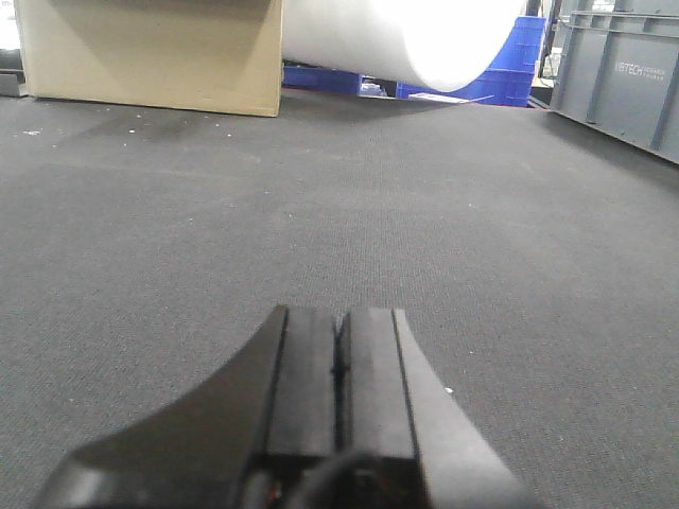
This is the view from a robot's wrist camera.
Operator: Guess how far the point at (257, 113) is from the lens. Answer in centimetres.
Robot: 97.9 centimetres.
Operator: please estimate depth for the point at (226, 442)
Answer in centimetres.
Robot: 6.5 centimetres.
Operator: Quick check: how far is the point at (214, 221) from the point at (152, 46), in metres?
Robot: 0.558 metres.
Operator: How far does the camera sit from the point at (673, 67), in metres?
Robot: 0.849 metres.
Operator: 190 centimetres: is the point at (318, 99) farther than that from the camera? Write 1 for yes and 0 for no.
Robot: 0
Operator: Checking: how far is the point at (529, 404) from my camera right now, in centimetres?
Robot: 31.0 centimetres.
